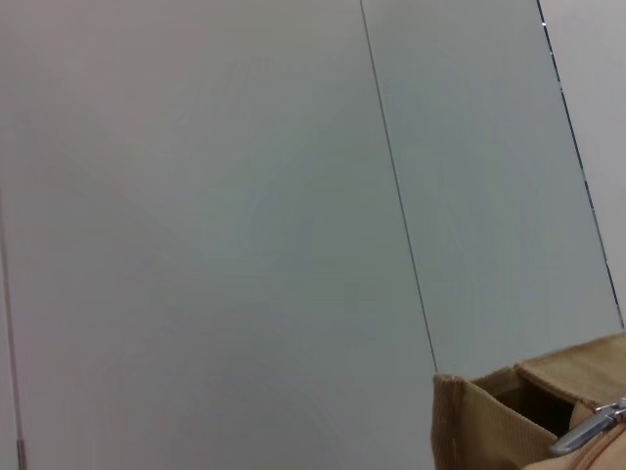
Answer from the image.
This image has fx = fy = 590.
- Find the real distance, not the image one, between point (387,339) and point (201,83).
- ~30.3 centimeters
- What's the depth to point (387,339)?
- ~59.5 centimeters
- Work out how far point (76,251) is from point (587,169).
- ~77.8 centimeters
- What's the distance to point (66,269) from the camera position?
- ~42.9 centimeters
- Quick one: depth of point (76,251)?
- ~43.7 centimeters
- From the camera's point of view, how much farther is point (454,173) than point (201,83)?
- ~19.8 centimeters
